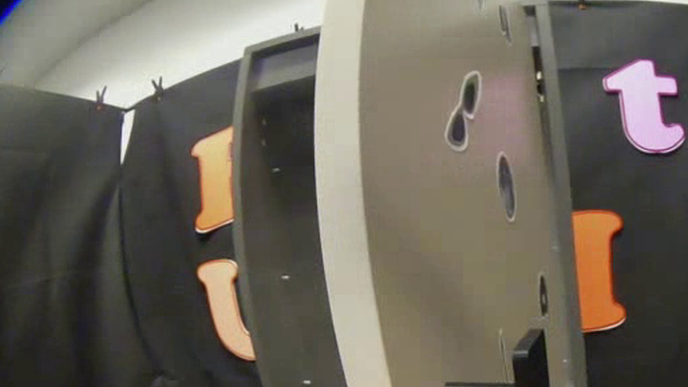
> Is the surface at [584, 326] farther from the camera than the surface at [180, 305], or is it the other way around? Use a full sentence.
As for the surface at [584, 326] and the surface at [180, 305], the farther away is the surface at [180, 305].
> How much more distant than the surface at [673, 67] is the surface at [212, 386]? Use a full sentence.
The depth of the surface at [212, 386] minus the depth of the surface at [673, 67] comes out to 362 mm.
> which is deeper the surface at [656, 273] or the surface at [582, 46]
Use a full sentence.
As for the surface at [656, 273] and the surface at [582, 46], the farther away is the surface at [582, 46].
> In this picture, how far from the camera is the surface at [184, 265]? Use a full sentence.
The distance between the lens and the surface at [184, 265] is 1198 mm.
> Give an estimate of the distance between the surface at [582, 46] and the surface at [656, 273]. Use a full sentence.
The distance of the surface at [582, 46] from the surface at [656, 273] is about 641 mm.
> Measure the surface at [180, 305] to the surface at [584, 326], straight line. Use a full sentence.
The actual distance between the surface at [180, 305] and the surface at [584, 326] is close to 1090 mm.
